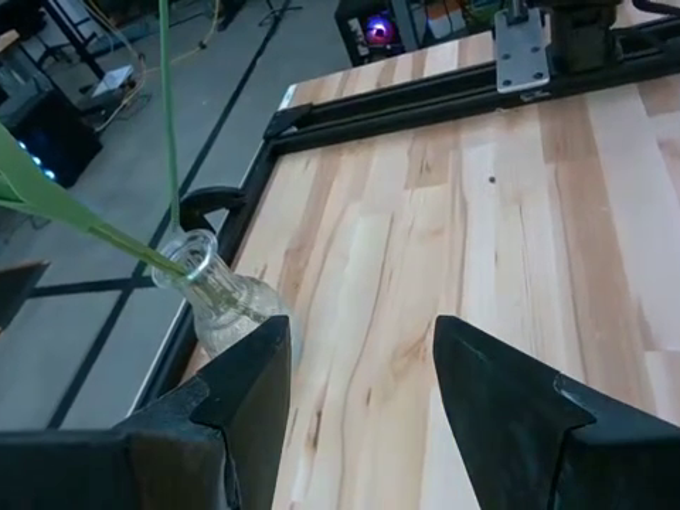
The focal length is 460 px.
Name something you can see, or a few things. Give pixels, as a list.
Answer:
- clear vase (221, 295)

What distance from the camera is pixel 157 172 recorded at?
2738 millimetres

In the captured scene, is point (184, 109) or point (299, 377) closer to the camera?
point (299, 377)

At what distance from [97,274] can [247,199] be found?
202.1 centimetres

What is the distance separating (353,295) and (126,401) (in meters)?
1.503

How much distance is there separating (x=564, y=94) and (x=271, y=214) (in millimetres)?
335

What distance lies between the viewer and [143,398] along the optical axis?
0.390 metres

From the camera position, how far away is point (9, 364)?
2007 millimetres

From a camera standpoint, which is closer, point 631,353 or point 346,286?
point 631,353

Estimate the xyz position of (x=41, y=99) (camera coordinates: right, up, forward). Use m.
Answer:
(-1.960, 1.019, 2.910)

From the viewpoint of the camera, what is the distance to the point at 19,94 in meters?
3.088

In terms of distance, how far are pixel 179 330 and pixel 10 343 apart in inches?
87.86

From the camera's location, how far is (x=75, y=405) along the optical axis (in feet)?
5.499

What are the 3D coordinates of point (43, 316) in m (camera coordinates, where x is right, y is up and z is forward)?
(-1.446, -0.300, 2.152)

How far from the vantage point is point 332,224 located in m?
0.480

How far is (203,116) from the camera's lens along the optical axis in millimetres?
3028

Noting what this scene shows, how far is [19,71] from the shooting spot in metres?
3.144
